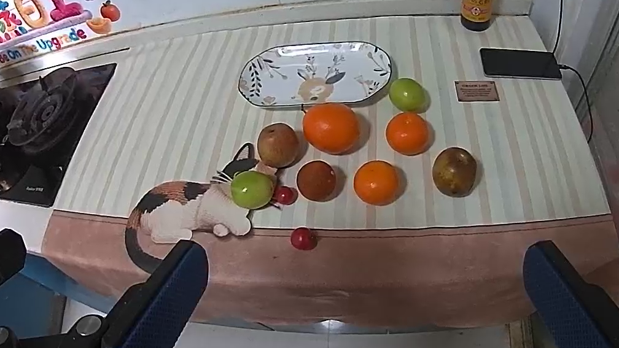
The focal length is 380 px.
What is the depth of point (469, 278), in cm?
45.5
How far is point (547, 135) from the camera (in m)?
0.579
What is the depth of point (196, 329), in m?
1.125
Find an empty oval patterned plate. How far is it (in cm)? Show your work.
Pixel: (269, 89)
Edges: (238, 78), (396, 71)
Span in pixels = sqrt((396 - 238)**2 + (78 - 71)**2) = 158 px
Real span ~ 29.1 cm
Depth = focal length * real span / span in pixels = 380 * 29.1 / 158 = 70.0 cm
